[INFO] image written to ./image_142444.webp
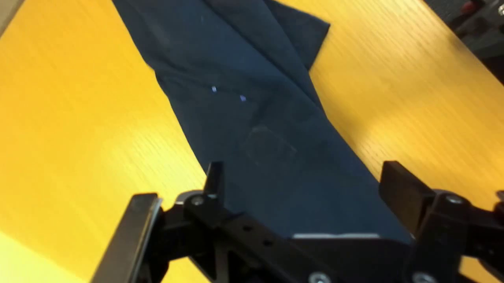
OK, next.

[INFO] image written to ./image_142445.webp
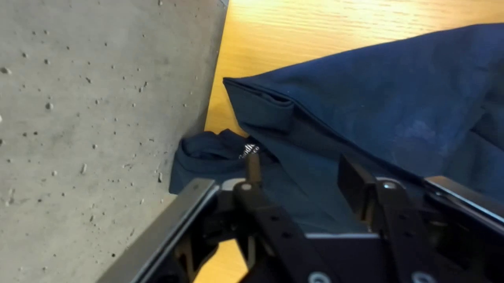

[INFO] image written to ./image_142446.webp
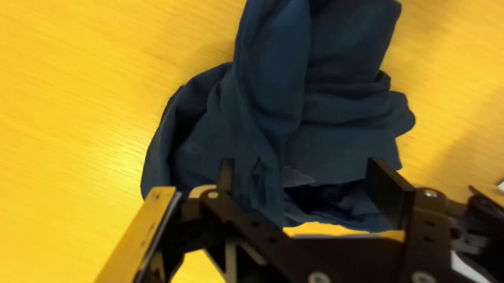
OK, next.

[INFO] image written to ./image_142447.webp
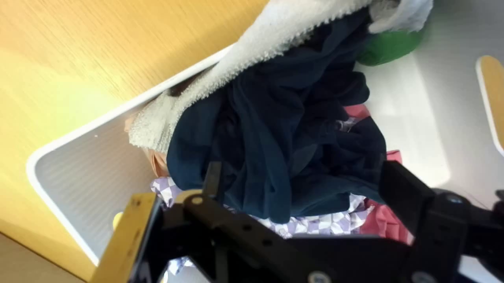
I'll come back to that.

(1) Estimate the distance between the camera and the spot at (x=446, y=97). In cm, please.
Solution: 34.6
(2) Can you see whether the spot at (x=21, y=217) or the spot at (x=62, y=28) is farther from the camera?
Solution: spot at (x=21, y=217)
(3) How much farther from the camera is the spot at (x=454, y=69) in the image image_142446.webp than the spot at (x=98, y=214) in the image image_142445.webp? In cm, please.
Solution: 4.0
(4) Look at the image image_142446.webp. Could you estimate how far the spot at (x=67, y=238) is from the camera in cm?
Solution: 35.7
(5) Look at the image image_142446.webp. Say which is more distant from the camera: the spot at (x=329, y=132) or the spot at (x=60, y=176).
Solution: spot at (x=60, y=176)
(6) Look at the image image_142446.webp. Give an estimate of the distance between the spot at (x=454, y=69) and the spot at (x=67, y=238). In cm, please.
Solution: 45.3
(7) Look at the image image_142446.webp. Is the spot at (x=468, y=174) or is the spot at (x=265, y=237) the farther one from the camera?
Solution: spot at (x=468, y=174)
